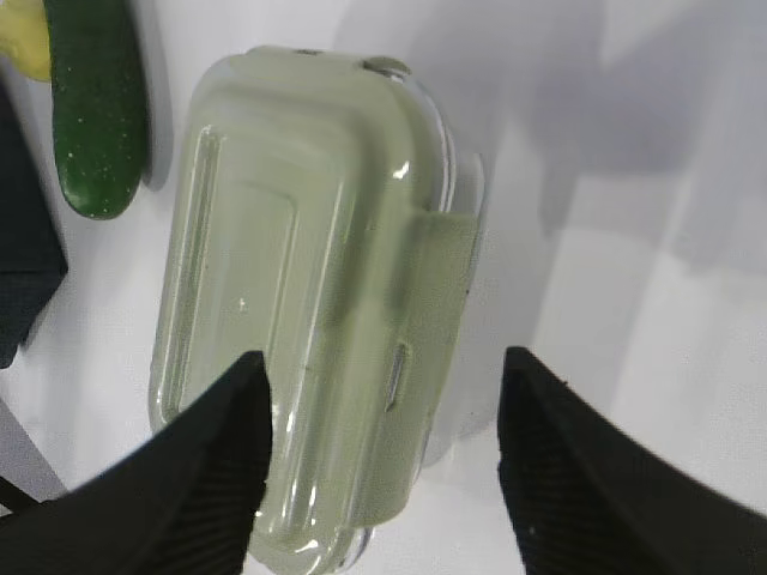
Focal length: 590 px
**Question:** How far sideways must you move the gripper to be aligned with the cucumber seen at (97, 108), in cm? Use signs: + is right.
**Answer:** -13.4

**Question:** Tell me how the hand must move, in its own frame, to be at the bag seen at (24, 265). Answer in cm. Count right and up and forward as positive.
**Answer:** [-21.6, -7.9, 24.1]

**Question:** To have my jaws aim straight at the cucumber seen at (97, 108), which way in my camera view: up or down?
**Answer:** up

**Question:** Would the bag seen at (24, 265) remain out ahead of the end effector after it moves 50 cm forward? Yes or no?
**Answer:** no

